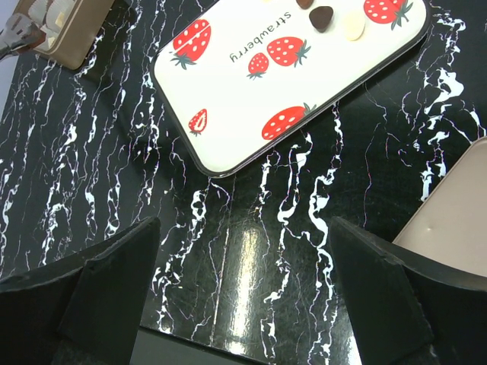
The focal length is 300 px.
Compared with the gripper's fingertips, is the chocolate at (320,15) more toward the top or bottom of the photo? top
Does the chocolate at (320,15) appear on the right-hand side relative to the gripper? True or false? true
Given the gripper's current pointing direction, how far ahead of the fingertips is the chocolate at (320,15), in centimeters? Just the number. 35.1
